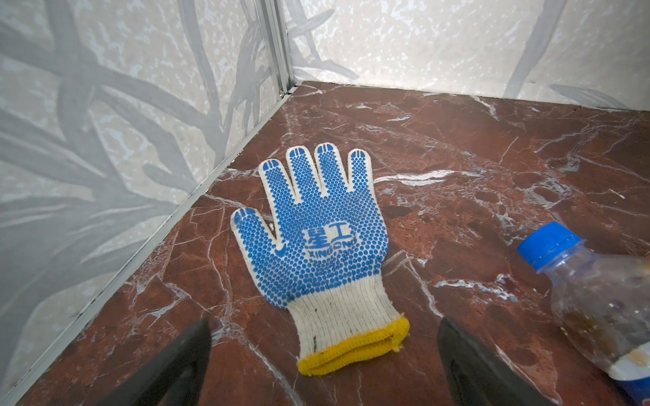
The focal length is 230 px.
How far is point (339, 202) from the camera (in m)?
0.225
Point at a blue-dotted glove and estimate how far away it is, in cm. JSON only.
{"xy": [315, 267], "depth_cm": 18.3}
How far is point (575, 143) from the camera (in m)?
0.255
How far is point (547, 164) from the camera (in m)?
0.240
